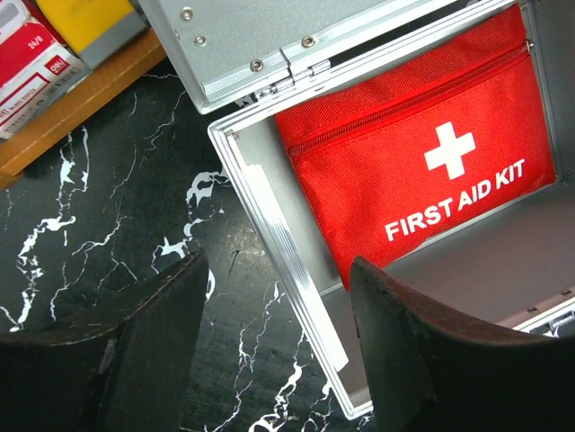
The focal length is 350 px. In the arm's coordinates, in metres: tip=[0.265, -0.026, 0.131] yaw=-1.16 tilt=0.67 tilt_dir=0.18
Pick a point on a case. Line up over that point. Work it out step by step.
Case: at (296, 51)
Where the gripper would land: (274, 258)
Offset right in the image: about 0.007 m
Offset up in the image: about 0.082 m
Image right, in the arm's axes = (cos(yaw), sin(yaw)) = (cos(-1.16), sin(-1.16)) = (0.399, -0.917)
Image up, in the arm's axes = (-sin(yaw), cos(yaw)) = (0.917, 0.399)
Move = offset right * image right + offset up * image up = 0.007 * (0.399, -0.917) + 0.082 * (0.917, 0.399) = (0.078, 0.026) m
Goal = tip + move = (0.265, -0.026) + (0.078, 0.026) = (0.343, 0.000) m
Distance to move = sqrt(0.078^2 + 0.026^2) = 0.082 m
Lined up already (within 0.02 m)? 0.082 >= 0.02, so no
